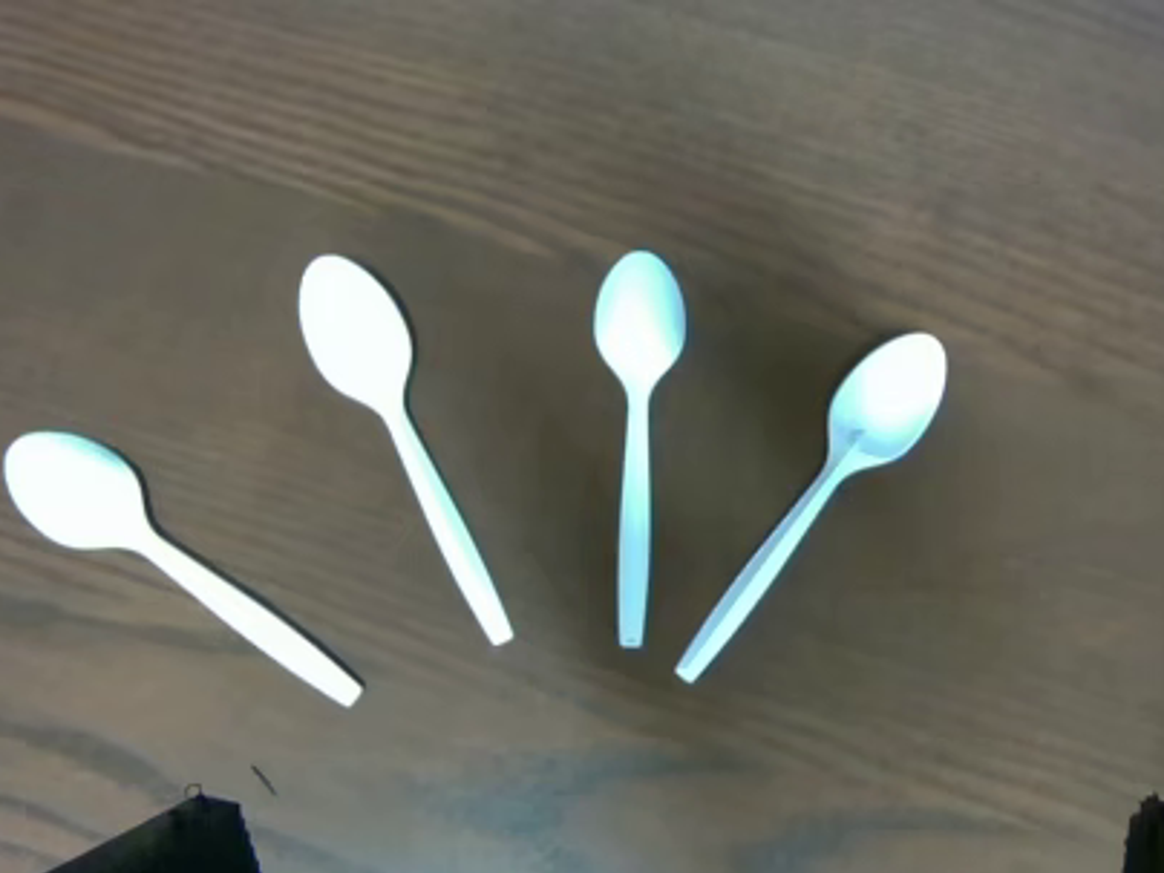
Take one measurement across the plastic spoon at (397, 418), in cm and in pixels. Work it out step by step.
True size ≈ 16.9 cm
Edges: (317, 258), (508, 639)
Apparent size = √((508 − 317)² + (639 − 258)²) = 426 px
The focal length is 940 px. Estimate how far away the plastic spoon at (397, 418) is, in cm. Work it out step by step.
Distance from the camera = focal length × true size ÷ apparent size = 940 × 16.9 ÷ 426 = 37.3 cm
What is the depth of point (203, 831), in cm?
8.8
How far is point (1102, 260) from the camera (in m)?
0.413
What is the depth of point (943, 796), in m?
0.343
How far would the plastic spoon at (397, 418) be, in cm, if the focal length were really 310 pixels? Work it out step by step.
Distance from the camera = focal length × true size ÷ apparent size = 310 × 16.9 ÷ 426 = 12.3 cm
